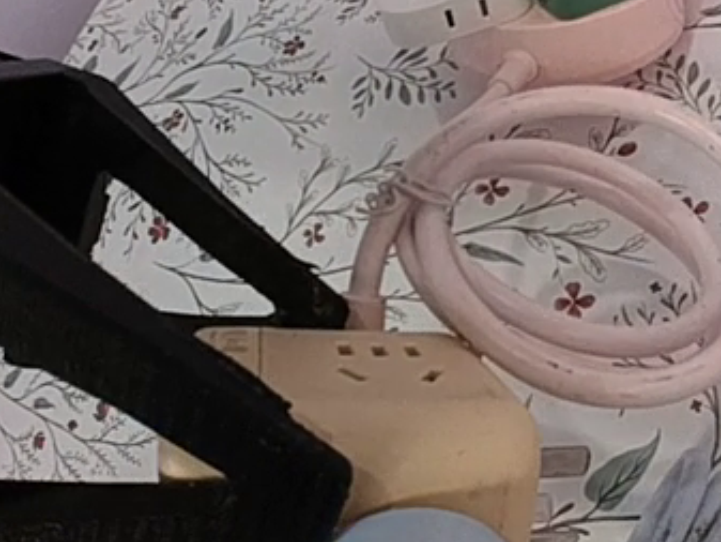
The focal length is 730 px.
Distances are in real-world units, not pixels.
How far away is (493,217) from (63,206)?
0.18 metres

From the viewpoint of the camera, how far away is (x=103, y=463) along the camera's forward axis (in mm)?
352

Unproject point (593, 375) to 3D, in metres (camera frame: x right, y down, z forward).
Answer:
(0.046, 0.021, 0.138)

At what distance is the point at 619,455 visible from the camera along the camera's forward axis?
0.751 ft

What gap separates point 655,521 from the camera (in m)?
0.20

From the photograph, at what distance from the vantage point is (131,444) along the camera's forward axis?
0.35m

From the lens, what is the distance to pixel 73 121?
0.468 feet

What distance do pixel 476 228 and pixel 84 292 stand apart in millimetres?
228

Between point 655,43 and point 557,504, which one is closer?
point 557,504

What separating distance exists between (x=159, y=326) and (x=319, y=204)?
0.26 m

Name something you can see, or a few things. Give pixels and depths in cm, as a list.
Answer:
- socket (364,429): 10.2 cm

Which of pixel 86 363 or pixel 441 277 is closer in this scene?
pixel 86 363

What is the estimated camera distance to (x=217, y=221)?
0.484 feet

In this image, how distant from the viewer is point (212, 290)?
356 mm

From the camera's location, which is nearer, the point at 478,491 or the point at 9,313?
the point at 9,313

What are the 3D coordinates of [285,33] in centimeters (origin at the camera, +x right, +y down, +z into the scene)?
(-4.5, -13.8, 40.9)

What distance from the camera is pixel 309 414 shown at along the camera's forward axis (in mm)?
104

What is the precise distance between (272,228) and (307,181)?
28 millimetres
